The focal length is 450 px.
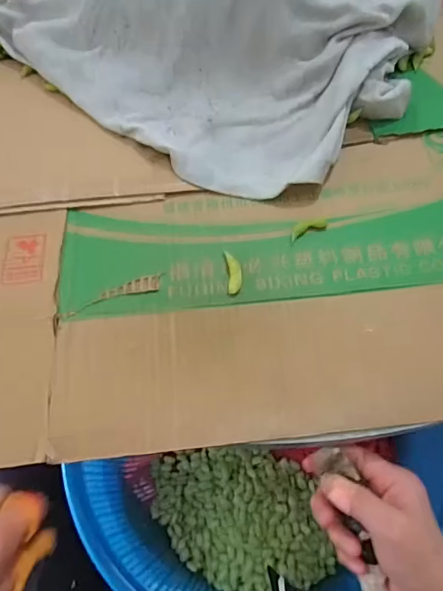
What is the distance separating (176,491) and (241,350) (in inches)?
11.42

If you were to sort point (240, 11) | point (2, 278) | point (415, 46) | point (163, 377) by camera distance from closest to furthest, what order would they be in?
1. point (163, 377)
2. point (2, 278)
3. point (240, 11)
4. point (415, 46)

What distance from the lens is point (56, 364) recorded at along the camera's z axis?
1.260 ft

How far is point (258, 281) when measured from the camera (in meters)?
0.42

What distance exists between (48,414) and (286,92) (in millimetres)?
423

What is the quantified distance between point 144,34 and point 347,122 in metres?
0.25

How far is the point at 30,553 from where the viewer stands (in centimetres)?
32.3

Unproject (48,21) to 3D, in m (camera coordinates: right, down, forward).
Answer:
(-0.202, -0.319, 0.508)

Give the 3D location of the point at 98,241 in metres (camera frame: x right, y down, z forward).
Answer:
(-0.120, -0.054, 0.441)

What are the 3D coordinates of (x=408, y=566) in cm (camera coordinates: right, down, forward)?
(13.3, 19.1, 33.4)

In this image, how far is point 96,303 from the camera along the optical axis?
410mm

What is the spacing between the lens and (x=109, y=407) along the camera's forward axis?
1.211ft

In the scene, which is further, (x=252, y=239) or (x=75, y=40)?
(x=75, y=40)

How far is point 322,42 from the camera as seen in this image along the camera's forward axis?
1.631 ft

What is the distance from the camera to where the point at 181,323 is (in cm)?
39.8

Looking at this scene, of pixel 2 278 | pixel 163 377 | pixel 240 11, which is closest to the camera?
pixel 163 377

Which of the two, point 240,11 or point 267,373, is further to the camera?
point 240,11

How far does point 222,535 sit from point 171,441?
0.24 metres

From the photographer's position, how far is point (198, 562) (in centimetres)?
53.6

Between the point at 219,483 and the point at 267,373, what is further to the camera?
the point at 219,483

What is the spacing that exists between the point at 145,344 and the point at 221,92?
1.045 feet

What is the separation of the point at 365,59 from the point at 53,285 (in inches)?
16.33

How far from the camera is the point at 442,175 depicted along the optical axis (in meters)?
0.47
